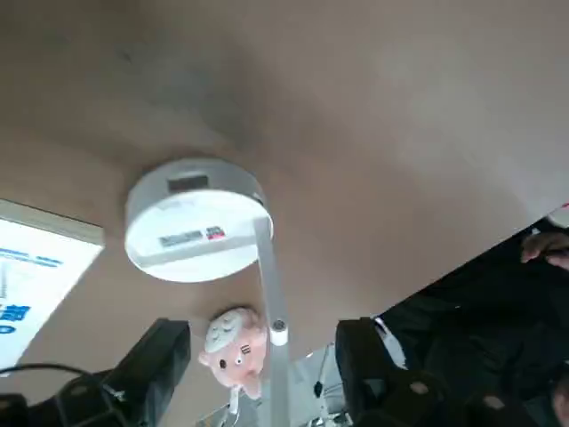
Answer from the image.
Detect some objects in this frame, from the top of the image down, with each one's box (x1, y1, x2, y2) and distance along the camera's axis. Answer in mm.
1. white round lamp: [125, 158, 289, 427]; 255 mm
2. white box: [0, 199, 104, 368]; 266 mm
3. pink plush toy: [198, 308, 268, 399]; 409 mm

